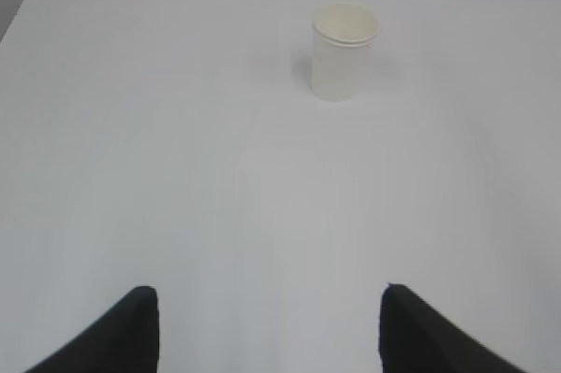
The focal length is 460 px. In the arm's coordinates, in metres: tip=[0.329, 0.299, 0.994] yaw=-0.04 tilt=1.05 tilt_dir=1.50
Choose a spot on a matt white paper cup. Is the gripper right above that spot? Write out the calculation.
Matt white paper cup: pixel (346, 27)
Going straight down, the gripper lands: below the picture
Offset right in the picture: about 0.093 m
Offset up in the picture: about 0.400 m
Picture right, in the arm's axes = (cos(yaw), sin(yaw)) = (cos(-0.04), sin(-0.04)) = (0.999, -0.040)
Picture up, in the arm's axes = (-sin(yaw), cos(yaw)) = (0.040, 0.999)
Move = offset right * picture right + offset up * picture up = 0.093 * (0.999, -0.040) + 0.400 * (0.040, 0.999) = (0.109, 0.396) m
Target = tip + move = (0.329, 0.299) + (0.109, 0.396) = (0.438, 0.695) m
Length of the move = sqrt(0.109^2 + 0.396^2) = 0.411 m
Lined up (within 0.02 m)? 0.411 >= 0.02, so no
